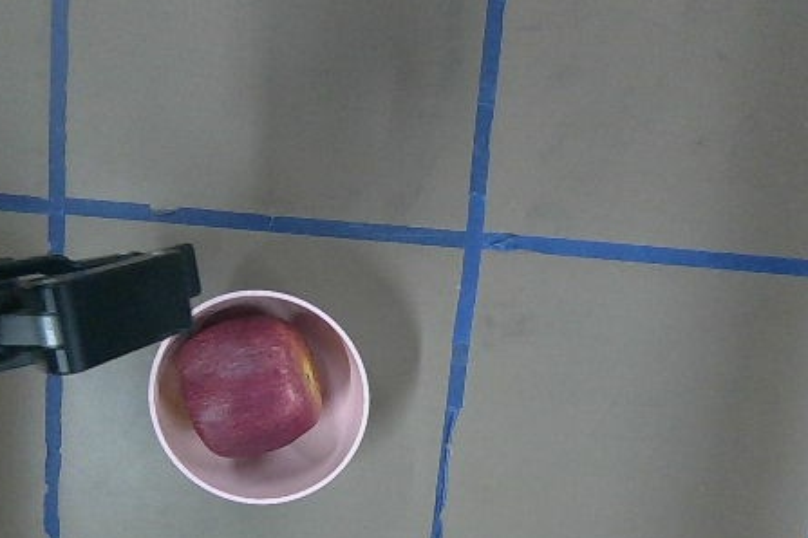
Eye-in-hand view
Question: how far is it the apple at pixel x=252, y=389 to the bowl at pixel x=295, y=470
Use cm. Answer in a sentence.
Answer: A string stretched from the apple at pixel x=252, y=389 to the bowl at pixel x=295, y=470 would measure 6.5 centimeters.

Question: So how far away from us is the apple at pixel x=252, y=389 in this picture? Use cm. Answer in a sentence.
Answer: In camera coordinates, the apple at pixel x=252, y=389 has a depth of 44.6 centimeters.

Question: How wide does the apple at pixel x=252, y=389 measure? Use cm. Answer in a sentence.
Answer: The width across the apple at pixel x=252, y=389 works out to 7.2 centimeters.

